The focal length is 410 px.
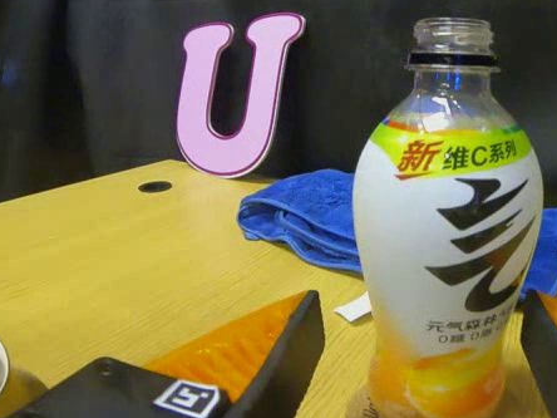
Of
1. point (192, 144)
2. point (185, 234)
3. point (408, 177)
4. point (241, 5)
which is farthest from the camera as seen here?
point (192, 144)

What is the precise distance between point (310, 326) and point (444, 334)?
0.164ft

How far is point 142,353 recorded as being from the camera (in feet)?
0.79

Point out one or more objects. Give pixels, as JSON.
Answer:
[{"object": "uncapped water bottle", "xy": [445, 232]}]

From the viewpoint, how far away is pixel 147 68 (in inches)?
27.59

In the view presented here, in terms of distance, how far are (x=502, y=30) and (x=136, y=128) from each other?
2.256ft

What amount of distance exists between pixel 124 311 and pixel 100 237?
20.0cm

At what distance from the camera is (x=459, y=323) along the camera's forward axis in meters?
0.10

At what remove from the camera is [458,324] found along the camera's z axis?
9.9 cm

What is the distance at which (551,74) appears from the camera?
1.003ft

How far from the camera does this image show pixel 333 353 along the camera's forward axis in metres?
0.22

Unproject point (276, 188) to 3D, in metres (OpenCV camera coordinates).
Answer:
(-0.002, -0.025, 0.448)

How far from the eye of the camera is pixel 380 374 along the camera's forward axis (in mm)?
135

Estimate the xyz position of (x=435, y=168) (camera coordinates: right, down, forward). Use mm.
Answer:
(35, -10, 85)

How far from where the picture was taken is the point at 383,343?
0.409 feet

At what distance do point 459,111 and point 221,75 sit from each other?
601mm

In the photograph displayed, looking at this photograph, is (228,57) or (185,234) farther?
(228,57)

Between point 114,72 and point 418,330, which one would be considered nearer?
point 418,330
